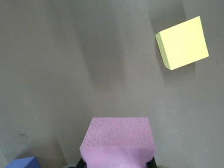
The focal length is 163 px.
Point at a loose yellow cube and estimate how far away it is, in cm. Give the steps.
Pixel: (183, 44)
Edge pixels: (176, 25), (190, 63)
Apparent size = √((190 - 176)² + (63 - 25)²) = 40 px
Actual size ≈ 6.0 cm
Depth = focal length · actual size / apparent size = 163 · 6.0 / 40 = 24.4 cm
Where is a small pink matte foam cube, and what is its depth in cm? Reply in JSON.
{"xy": [118, 144], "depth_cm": 14.1}
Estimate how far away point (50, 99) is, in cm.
34.4
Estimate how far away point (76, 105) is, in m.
0.345
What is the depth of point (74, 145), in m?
0.376
